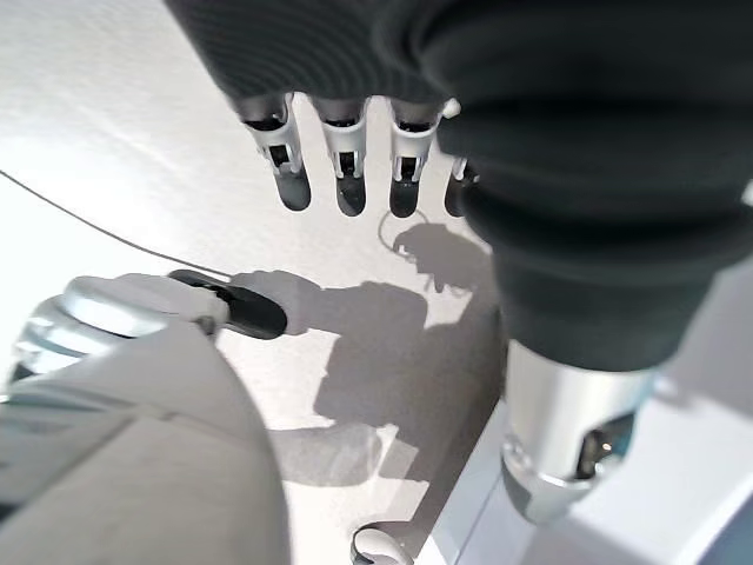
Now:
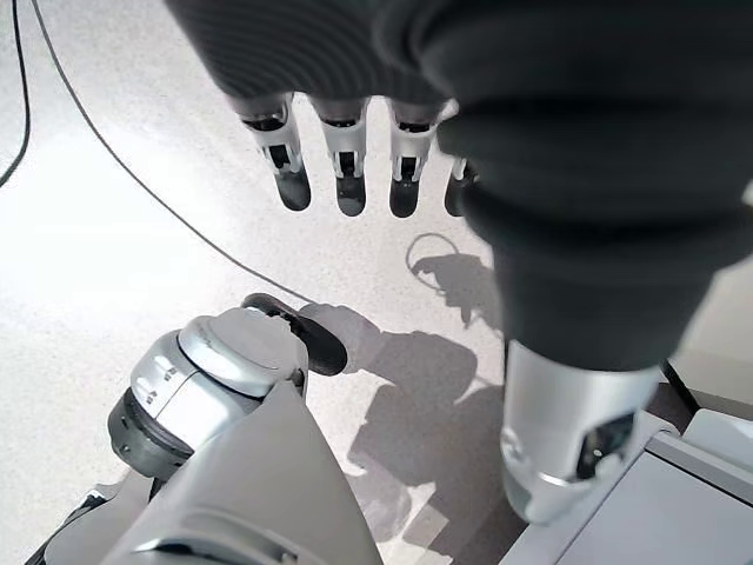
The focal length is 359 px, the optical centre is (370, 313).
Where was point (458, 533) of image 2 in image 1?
[429, 459]
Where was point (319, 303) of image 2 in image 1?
[247, 268]
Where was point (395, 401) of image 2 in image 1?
[347, 352]
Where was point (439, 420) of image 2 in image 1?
[392, 361]
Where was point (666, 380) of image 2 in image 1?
hidden
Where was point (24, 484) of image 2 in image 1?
out of view
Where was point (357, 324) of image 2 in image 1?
[292, 283]
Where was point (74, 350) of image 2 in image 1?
out of view
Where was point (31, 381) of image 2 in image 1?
out of view
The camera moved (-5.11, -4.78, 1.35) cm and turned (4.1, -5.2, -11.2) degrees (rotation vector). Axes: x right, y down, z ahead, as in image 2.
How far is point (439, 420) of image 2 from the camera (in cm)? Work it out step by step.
Match in image 1: (392, 361)
Lens distortion: small
Without the rotation = (392, 361) rotated by (-4.1, 5.2, 11.2) degrees = (413, 395)
Shift in x = 413 - 439 = -26 px
Pixels from centre = 413 - 370 = 43 px
Depth = (focal length * move right - pixels from centre * move ahead) / shift = (359 * (-5.11) - 43 * 1.35) / (-26) = (-1834.49 - 58.05) / (-26) = -1892.54 / (-26) = 72.8 cm
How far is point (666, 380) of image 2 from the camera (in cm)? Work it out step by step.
Match in image 1: hidden, so can't triangulate
Depth ~ 83.5 cm
